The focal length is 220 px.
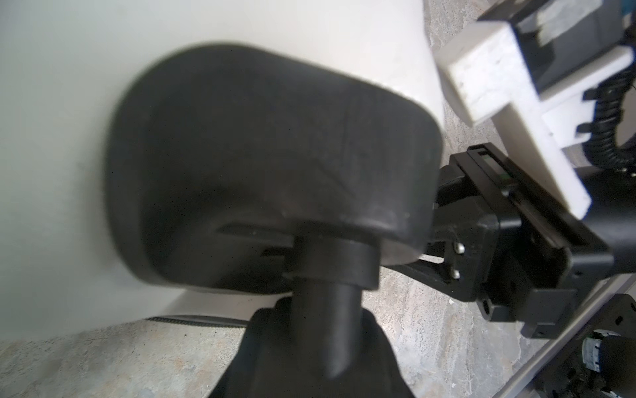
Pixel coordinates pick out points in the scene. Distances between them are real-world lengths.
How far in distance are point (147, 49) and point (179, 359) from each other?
0.248m

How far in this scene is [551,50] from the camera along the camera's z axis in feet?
0.279

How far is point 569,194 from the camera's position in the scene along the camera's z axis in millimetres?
96

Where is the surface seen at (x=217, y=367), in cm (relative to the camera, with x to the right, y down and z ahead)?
(-8.6, 14.0, 21.5)

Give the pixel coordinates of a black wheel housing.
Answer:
(268, 165)

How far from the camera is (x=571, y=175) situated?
95mm

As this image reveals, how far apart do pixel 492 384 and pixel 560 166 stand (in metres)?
0.290

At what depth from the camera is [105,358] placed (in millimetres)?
201

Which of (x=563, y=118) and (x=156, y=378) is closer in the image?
(x=563, y=118)

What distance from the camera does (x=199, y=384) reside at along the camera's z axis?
20.9cm

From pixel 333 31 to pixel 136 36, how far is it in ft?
0.130

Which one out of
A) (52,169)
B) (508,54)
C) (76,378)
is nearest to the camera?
(52,169)

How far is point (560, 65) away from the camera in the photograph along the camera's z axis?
0.283 feet

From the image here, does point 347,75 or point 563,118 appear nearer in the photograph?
point 347,75

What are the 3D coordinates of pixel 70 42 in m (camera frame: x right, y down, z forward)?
(-0.046, -0.031, 0.043)

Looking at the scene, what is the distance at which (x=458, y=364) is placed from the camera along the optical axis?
0.854 ft

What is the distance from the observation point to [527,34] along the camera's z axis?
83mm
